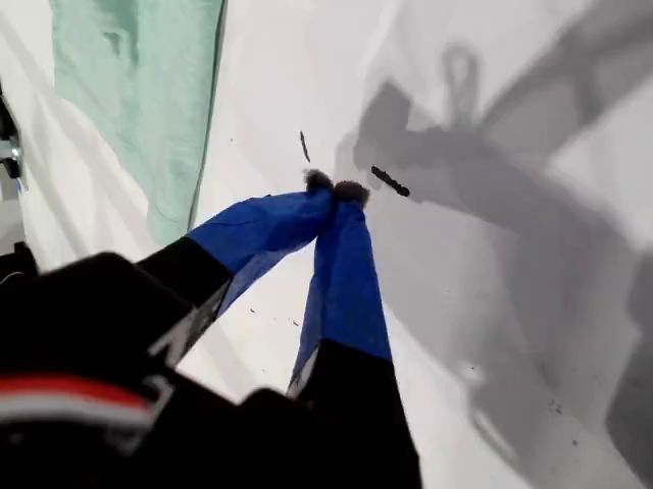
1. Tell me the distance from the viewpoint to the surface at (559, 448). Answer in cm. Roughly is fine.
14 centimetres.
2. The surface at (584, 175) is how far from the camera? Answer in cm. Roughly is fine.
11 centimetres.
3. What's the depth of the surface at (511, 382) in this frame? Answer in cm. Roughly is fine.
15 centimetres.
